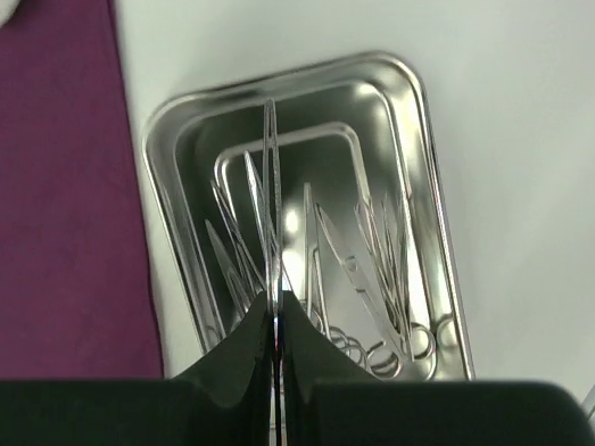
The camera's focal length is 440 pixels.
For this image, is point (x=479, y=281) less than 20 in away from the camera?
Yep

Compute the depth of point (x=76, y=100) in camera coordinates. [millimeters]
Around 266 mm

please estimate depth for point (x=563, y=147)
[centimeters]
Around 30.8 cm

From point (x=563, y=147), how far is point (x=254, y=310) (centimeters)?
Around 28.1 cm

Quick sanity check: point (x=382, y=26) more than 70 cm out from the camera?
Nope

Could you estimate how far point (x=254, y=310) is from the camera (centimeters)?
Around 12.1 cm

